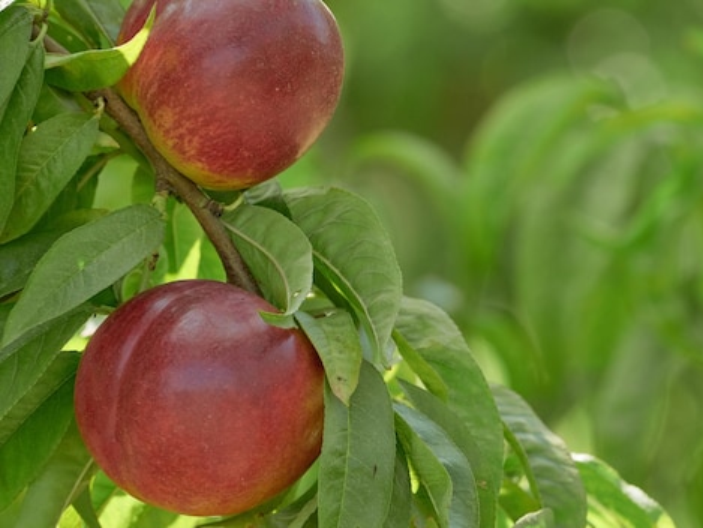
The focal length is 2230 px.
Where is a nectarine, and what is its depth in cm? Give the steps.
Location: (198, 398)
Endpoints: (81, 359), (321, 440)
Apparent size = √((321 - 81)² + (440 - 359)²) = 253 px
True size ≈ 6.6 cm
Depth = focal length · true size / apparent size = 2230 · 6.6 / 253 = 58.2 cm
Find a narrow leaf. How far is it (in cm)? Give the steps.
Location: (352, 261)
Endpoints: (320, 191), (388, 362)
Apparent size = √((388 - 320)² + (362 - 191)²) = 184 px
True size ≈ 5.0 cm
Depth = focal length · true size / apparent size = 2230 · 5.0 / 184 = 60.6 cm
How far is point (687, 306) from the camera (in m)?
1.15
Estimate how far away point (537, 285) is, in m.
1.06
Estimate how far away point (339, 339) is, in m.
0.58
